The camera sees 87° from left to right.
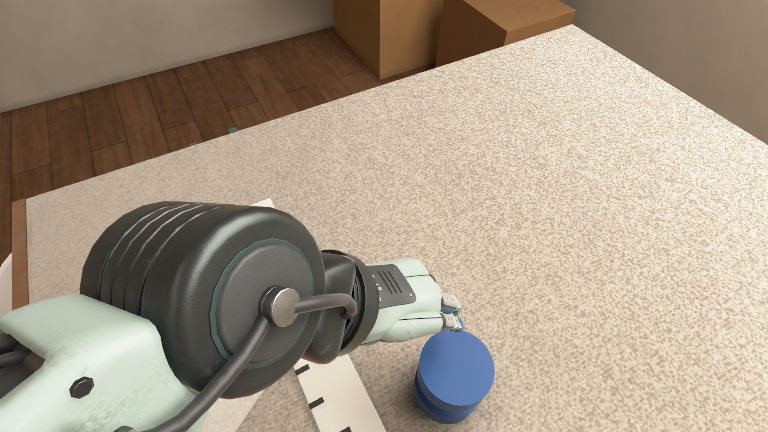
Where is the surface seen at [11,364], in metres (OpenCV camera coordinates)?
(-0.120, 0.048, 0.131)

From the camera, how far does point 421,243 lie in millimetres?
558

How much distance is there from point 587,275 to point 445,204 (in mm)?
211

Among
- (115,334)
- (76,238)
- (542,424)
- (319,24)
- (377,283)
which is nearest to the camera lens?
(115,334)

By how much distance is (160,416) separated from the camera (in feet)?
0.442

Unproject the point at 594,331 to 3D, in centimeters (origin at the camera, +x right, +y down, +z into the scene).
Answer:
(25.2, 13.8, 48.5)

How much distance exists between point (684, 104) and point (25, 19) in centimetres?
236.9

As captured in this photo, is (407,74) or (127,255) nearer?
(127,255)

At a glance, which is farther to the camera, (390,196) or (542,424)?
(390,196)

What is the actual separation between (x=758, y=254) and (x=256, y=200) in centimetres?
70.6

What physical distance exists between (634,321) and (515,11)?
1.511 metres

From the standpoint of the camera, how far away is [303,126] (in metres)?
0.702

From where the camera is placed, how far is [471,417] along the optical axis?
1.399 feet

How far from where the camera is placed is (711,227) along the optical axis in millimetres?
582

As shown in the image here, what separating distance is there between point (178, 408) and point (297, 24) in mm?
2496

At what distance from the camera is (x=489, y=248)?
0.555 meters

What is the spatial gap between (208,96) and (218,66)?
0.259 meters

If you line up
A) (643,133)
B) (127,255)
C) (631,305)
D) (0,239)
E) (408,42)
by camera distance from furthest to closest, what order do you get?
(408,42) → (0,239) → (643,133) → (631,305) → (127,255)

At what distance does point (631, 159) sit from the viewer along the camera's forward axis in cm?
66.4

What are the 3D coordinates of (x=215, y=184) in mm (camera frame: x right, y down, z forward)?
(-257, -48, 619)

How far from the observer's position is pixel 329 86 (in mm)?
2066

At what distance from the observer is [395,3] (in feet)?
6.019

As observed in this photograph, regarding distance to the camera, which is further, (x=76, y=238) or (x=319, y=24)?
(x=319, y=24)
